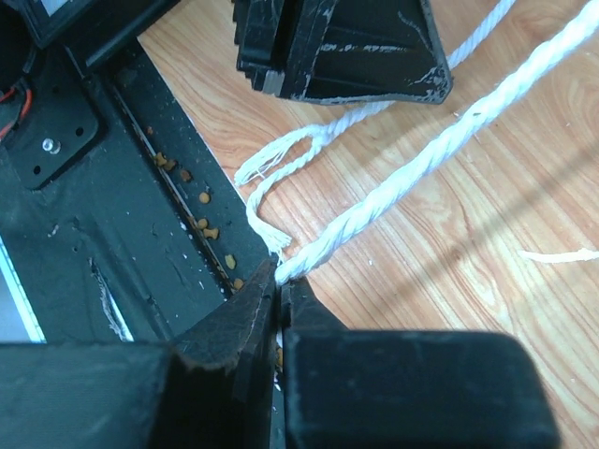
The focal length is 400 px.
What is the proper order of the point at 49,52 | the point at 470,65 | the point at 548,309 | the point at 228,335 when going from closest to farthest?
the point at 228,335, the point at 548,309, the point at 470,65, the point at 49,52

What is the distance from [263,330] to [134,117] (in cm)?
24.2

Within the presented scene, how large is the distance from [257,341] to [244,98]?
18.7cm

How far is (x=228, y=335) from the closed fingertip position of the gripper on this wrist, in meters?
0.069

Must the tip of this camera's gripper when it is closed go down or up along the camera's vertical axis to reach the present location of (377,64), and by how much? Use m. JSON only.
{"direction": "up", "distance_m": 0.083}

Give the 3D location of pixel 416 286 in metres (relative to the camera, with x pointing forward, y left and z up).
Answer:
(0.197, -0.057, -0.030)

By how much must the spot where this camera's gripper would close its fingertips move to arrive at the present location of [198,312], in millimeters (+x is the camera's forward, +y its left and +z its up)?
(77, 50, -33)

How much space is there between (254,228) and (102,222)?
10.2 centimetres

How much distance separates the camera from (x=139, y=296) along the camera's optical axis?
23.7 centimetres

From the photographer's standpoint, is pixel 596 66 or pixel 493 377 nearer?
pixel 493 377

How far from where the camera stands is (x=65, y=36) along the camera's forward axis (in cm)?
24.9

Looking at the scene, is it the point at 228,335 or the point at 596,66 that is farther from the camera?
the point at 596,66

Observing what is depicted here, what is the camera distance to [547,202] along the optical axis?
186 millimetres

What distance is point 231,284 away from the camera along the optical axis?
0.791ft

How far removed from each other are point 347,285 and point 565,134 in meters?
0.126

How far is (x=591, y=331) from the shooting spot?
175mm

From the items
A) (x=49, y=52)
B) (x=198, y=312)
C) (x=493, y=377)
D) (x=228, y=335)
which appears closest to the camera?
(x=493, y=377)

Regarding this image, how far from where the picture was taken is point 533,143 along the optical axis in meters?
0.191

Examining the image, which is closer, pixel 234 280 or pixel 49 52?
pixel 234 280

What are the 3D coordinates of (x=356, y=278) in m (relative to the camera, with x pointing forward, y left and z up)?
(0.206, -0.029, -0.027)

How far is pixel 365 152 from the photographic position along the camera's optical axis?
213 millimetres

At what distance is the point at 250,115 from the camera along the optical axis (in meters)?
0.235

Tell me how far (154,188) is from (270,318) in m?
0.174

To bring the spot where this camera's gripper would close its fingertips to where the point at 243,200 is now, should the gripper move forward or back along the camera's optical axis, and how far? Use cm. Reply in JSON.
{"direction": "forward", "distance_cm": 8.0}

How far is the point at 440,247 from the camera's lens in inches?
7.73

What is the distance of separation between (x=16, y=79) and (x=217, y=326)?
0.915ft

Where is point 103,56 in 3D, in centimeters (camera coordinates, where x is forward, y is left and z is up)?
(26.5, 13.1, 11.2)
